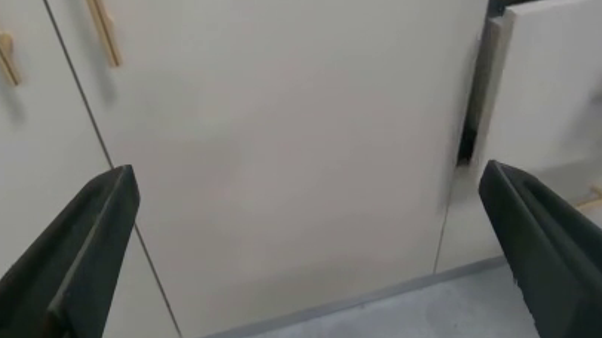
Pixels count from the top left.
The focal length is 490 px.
For this image, determine the depth of the point at (485, 141). Give it in metres. 0.484
Calculate the distance from the pale cabinet door near (292, 120) to the point at (451, 108). Give it in metres. 0.148
Measure how far the point at (178, 165) and the point at (493, 61) are from each other. Give it in metres. 0.289
